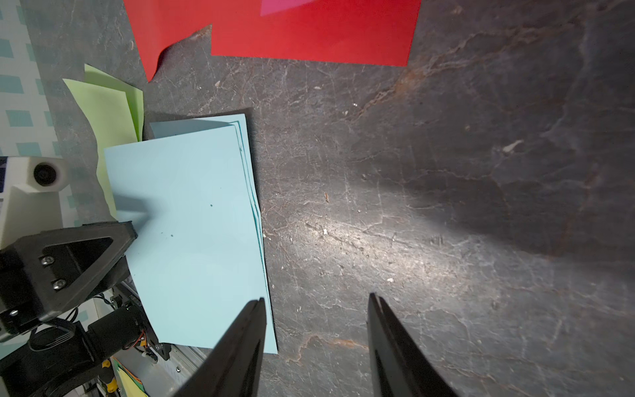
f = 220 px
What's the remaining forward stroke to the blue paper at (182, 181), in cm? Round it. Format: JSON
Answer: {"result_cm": 14}
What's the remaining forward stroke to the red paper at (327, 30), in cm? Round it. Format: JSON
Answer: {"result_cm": 10}
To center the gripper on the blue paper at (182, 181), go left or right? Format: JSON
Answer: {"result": "left"}
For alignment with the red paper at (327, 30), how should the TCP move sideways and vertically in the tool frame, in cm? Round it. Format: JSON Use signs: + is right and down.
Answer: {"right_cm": 1, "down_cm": -11}
